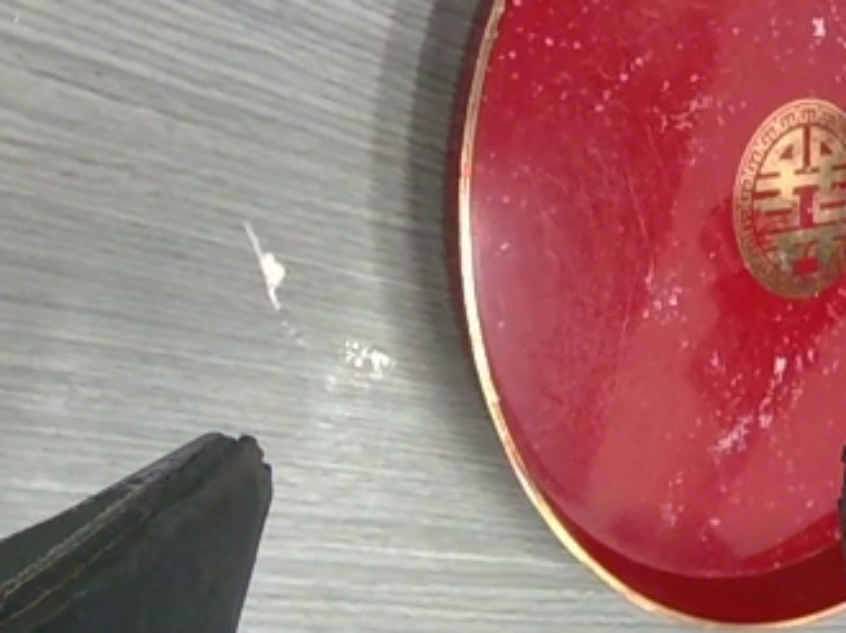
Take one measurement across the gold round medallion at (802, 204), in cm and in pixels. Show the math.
True size: about 7.0 cm
Endpoints: (802, 101), (802, 298)
Apparent size = 298 - 101 = 197 px
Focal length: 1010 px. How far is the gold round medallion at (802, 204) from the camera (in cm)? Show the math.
Depth = focal length * true size / apparent size = 1010 * 7.0 / 197 = 35.9 cm
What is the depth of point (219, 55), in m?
0.243
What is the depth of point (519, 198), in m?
0.292
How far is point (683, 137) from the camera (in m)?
0.322
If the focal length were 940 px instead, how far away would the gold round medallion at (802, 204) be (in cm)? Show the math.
Depth = focal length * true size / apparent size = 940 * 7.0 / 197 = 33.4 cm
